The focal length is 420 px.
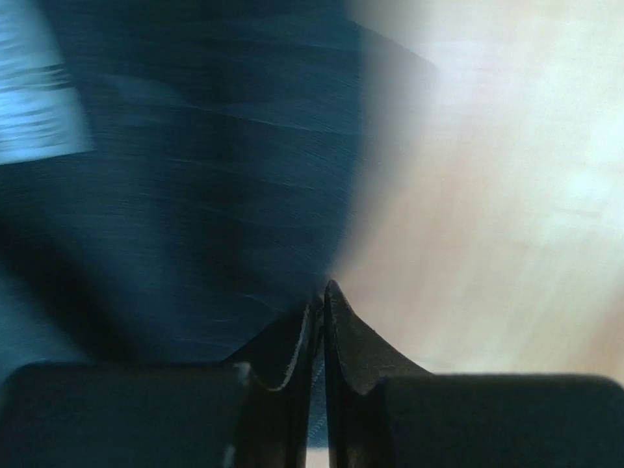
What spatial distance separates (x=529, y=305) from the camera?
15.8 centimetres

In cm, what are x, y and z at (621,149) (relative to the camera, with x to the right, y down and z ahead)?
(9.0, -2.5, 11.9)

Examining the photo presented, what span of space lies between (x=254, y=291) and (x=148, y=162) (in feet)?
0.185

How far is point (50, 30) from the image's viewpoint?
0.097m

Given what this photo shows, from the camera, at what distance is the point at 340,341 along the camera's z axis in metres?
0.090

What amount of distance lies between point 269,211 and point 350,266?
0.036m

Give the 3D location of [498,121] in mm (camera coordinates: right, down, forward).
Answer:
(52, -31, 116)

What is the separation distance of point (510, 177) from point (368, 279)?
2.28 inches

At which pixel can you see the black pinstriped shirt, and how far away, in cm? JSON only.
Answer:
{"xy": [145, 196], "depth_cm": 12.6}

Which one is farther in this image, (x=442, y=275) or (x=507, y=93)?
(x=442, y=275)

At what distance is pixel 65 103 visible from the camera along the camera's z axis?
0.354ft

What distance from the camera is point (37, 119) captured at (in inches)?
4.31

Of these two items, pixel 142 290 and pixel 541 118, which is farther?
pixel 142 290

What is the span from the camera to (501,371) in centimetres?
18.2

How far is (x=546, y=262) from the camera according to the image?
0.145 m

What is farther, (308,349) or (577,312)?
(577,312)

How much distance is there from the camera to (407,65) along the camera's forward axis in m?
0.107
